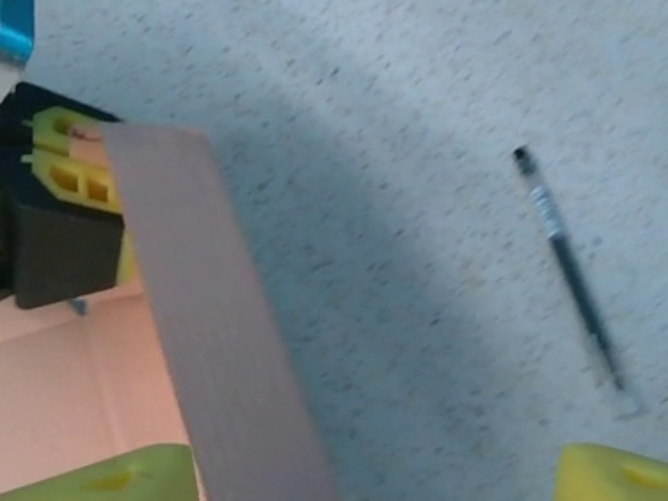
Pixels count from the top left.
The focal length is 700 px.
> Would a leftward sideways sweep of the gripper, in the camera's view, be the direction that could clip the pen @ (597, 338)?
no
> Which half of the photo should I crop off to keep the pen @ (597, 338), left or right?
left
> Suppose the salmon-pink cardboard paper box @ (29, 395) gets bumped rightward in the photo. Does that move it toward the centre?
yes
